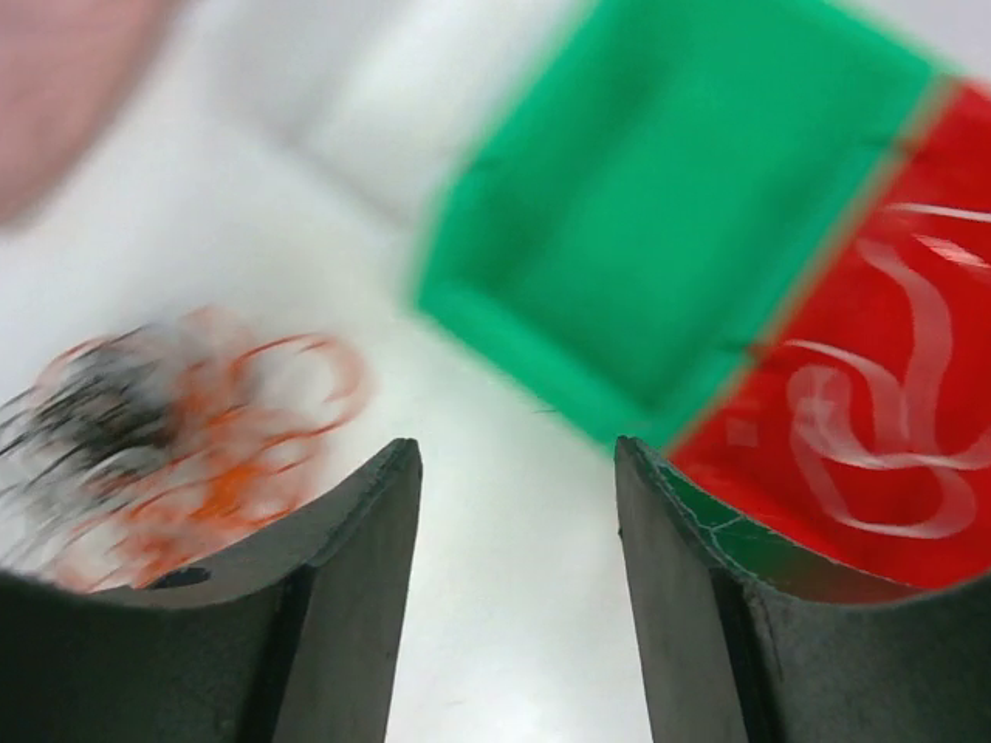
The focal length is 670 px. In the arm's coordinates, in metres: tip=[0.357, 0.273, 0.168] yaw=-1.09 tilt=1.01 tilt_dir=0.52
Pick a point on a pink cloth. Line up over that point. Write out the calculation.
Pink cloth: at (2, 76)
Spot straight below the gripper: (539, 451)
Error right in the image ≈ -0.251 m
Error up in the image ≈ 0.175 m
Image right, in the arm's axes = (cos(yaw), sin(yaw)) = (cos(-1.09), sin(-1.09)) = (0.462, -0.887)
Image up, in the arm's axes = (-sin(yaw), cos(yaw)) = (0.887, 0.462)
Move = error right × image right + error up × image up = -0.251 × (0.462, -0.887) + 0.175 × (0.887, 0.462) = (0.039, 0.303) m
New position = tip + move = (0.357, 0.273) + (0.039, 0.303) = (0.396, 0.576) m
Length of the move = √(0.039² + 0.303²) = 0.305 m
Lined up to begin with (within 0.02 m)? 0.305 ≥ 0.02, so no
